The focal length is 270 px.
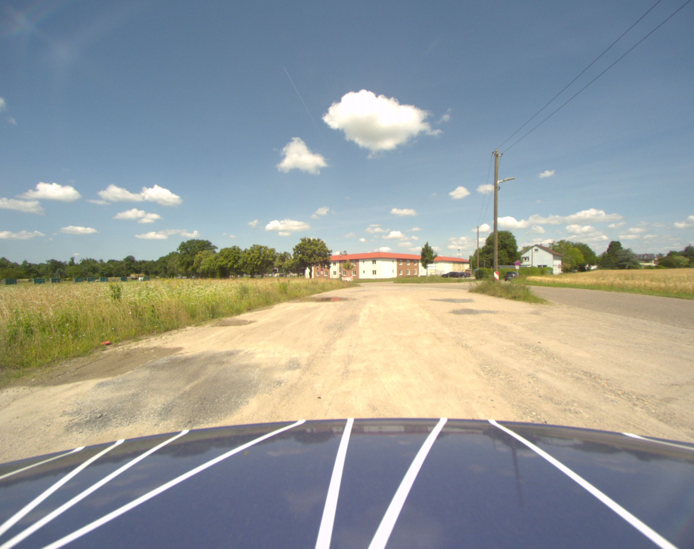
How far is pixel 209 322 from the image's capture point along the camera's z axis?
9.33 meters

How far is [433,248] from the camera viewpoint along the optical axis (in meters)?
45.5

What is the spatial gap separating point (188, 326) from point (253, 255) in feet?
246

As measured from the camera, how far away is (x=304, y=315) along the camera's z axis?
11.2m

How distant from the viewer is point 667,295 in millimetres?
13438

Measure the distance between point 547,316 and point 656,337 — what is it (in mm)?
2998

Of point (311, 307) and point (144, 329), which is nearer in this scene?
point (144, 329)

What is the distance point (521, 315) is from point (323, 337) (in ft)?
22.9

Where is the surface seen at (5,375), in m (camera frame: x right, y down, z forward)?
(-5.67, 1.68, 4.61)

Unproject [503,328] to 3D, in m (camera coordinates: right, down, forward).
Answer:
(4.31, 1.47, 7.48)

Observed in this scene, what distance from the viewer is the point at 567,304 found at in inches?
443

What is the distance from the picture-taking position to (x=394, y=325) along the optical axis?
27.3ft

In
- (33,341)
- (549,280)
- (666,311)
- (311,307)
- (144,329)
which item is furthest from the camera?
(549,280)

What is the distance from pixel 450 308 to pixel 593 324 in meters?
4.63

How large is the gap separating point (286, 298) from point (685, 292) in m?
20.0

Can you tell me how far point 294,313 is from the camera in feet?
38.5

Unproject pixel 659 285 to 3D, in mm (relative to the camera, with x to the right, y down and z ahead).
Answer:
(16180, 585, 13985)

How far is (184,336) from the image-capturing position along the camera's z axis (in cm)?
762

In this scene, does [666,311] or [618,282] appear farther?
[618,282]

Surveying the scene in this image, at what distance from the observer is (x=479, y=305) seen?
481 inches

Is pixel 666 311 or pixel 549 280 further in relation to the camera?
pixel 549 280

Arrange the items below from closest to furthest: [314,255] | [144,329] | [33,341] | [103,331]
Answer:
[33,341]
[103,331]
[144,329]
[314,255]

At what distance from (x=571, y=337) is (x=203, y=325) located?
34.3 ft
